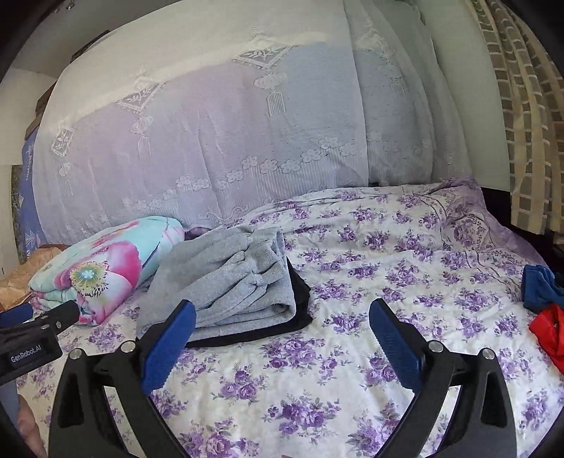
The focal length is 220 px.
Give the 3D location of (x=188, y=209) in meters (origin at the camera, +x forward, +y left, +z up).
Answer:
(0.641, 0.301, 0.097)

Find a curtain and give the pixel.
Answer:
(529, 106)

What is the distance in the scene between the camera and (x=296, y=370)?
0.726 ft

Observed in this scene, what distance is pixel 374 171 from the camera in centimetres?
57.7

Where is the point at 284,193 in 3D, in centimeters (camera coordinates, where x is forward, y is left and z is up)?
(60.0, -0.3, 13.0)

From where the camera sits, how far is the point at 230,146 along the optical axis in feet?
1.925

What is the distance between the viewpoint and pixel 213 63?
51.3 cm

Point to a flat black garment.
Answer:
(300,310)

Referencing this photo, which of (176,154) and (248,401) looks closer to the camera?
(248,401)

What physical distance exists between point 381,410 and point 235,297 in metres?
0.220

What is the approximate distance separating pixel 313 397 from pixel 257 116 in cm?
65.3

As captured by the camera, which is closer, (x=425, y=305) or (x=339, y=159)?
(x=425, y=305)

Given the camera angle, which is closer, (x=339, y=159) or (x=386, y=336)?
(x=386, y=336)

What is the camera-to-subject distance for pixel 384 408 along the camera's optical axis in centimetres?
14.8

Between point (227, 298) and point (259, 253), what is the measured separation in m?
0.077

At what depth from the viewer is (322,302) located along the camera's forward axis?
36.0 centimetres

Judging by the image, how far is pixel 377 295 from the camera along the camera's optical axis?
0.352 m

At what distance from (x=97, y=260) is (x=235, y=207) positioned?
1.381 feet

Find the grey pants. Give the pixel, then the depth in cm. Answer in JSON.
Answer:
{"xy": [226, 278], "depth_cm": 27.5}

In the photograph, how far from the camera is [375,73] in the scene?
0.488m

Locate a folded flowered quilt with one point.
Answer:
(95,268)
